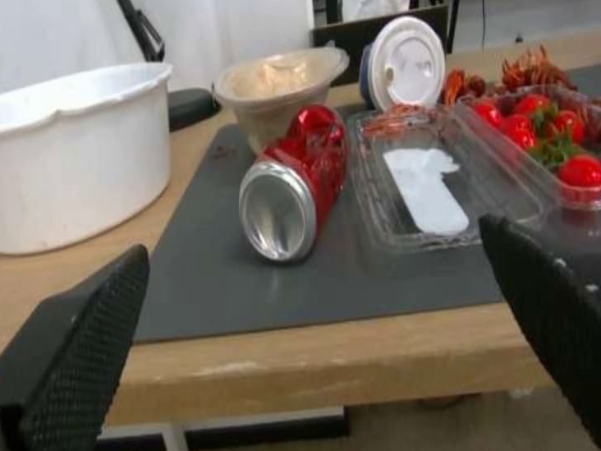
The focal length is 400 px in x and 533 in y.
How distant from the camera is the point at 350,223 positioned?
308mm

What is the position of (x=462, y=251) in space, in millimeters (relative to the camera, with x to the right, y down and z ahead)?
(101, 12, 260)

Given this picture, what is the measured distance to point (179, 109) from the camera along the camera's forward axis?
625 mm

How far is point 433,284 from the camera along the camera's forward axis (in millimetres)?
240

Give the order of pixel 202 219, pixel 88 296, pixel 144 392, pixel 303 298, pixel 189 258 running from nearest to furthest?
pixel 88 296 < pixel 144 392 < pixel 303 298 < pixel 189 258 < pixel 202 219

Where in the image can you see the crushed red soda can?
[295,184]

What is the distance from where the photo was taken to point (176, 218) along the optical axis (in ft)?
1.187

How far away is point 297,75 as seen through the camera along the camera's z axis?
52.5 centimetres

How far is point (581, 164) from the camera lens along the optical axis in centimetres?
27.1

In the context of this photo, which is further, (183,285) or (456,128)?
(456,128)

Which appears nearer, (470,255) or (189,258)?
(470,255)

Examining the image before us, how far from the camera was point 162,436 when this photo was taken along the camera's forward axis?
3.719 ft

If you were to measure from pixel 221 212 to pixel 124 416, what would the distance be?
168 millimetres

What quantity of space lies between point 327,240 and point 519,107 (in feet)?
0.766

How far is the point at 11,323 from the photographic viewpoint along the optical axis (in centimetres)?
26.7

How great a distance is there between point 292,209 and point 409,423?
3.288ft

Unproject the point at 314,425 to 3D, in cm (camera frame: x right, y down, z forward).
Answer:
(3.4, 40.3, 110.5)

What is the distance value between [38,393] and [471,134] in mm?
344
